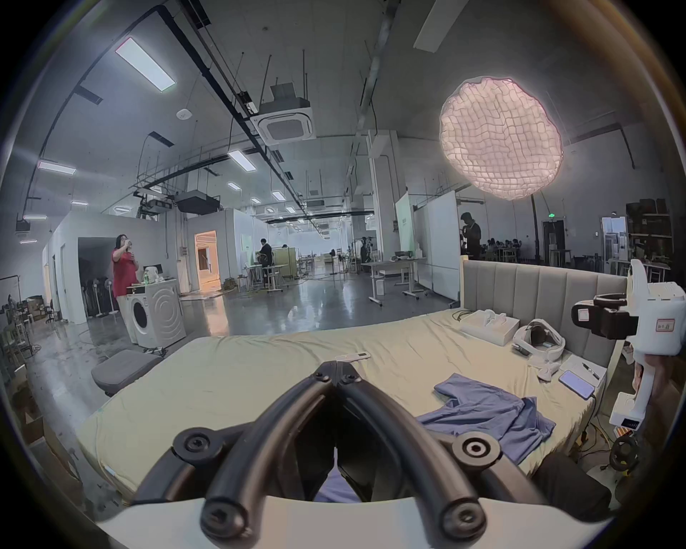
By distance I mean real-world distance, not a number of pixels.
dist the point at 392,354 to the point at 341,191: 7.7 metres.
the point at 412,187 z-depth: 6.4 metres.
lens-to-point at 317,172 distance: 7.4 metres.
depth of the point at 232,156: 3.7 metres.
